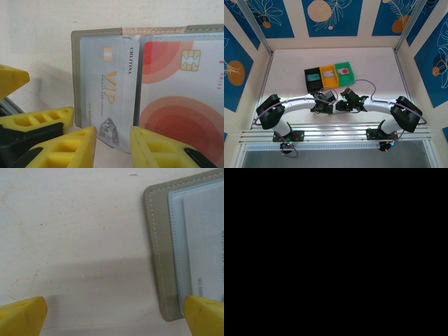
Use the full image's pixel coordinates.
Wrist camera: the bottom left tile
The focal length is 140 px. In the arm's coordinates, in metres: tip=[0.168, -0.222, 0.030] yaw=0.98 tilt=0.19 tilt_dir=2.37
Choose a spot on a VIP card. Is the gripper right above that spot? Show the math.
VIP card: pixel (206, 238)
Spot straight below the gripper: (113, 291)
Offset right in the image: about 0.061 m
Offset up in the image: about 0.042 m
Image right, in the arm's axes = (cos(yaw), sin(yaw)) = (cos(0.98), sin(0.98)) = (0.557, 0.830)
Image up, in the arm's axes = (-sin(yaw), cos(yaw)) = (-0.830, 0.557)
Move = offset right * image right + offset up * image up = 0.061 * (0.557, 0.830) + 0.042 * (-0.830, 0.557) = (-0.001, 0.074) m
Goal = tip + move = (0.168, -0.222) + (-0.001, 0.074) = (0.167, -0.148) m
Distance to move = sqrt((-0.001)^2 + 0.074^2) = 0.074 m
Lined up (within 0.02 m)? 0.074 >= 0.02, so no
